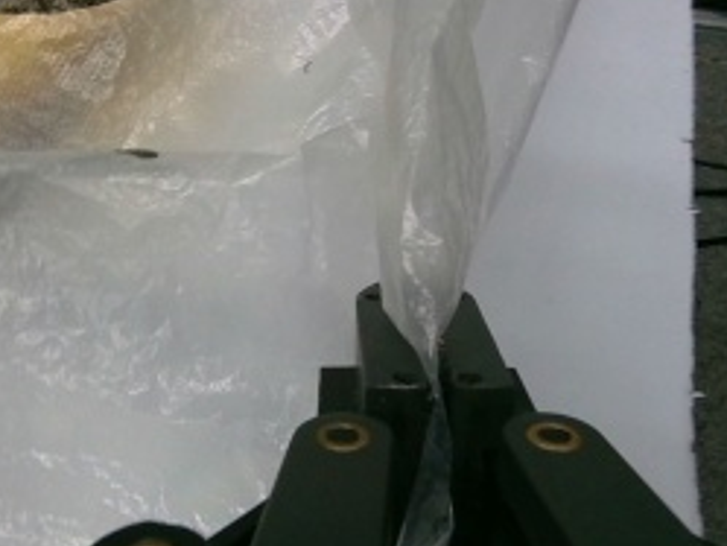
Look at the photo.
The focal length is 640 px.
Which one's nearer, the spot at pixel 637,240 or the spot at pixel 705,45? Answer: The spot at pixel 637,240.
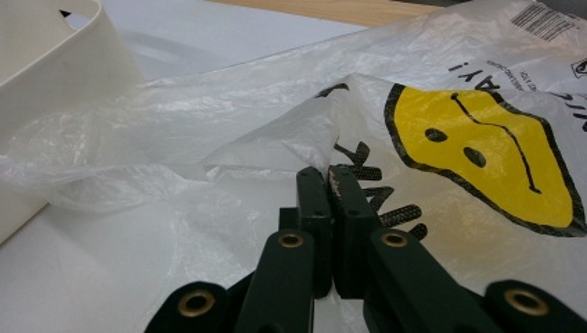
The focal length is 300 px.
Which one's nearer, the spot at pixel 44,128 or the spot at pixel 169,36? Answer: The spot at pixel 44,128.
